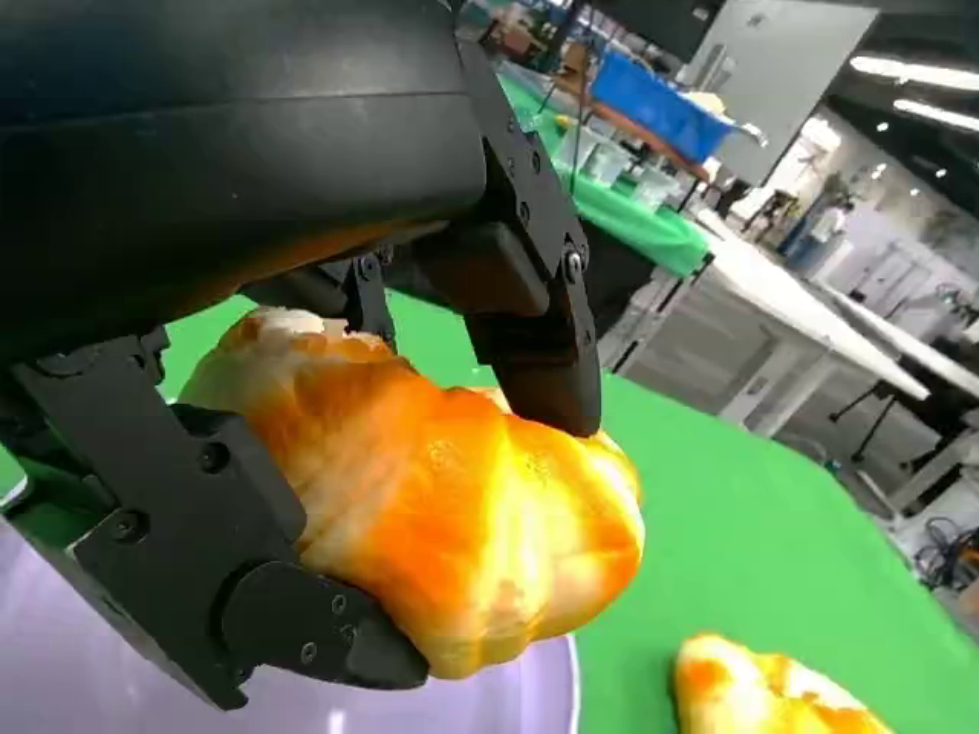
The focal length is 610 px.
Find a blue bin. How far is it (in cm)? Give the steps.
Location: (623, 84)
Opposite edges: (600, 71), (717, 147)
Size in the image = √((717 - 600)² + (147 - 71)²) = 140 px
Physical size ≈ 22.4 cm
Distance = focal length × physical size / size in the image = 610 × 22.4 / 140 = 97.6 cm
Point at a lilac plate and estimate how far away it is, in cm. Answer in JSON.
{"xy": [72, 679], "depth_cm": 16.1}
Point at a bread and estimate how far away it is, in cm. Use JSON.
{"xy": [731, 688], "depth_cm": 24.8}
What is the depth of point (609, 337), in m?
1.055
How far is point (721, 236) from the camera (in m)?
1.401
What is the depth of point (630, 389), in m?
0.547
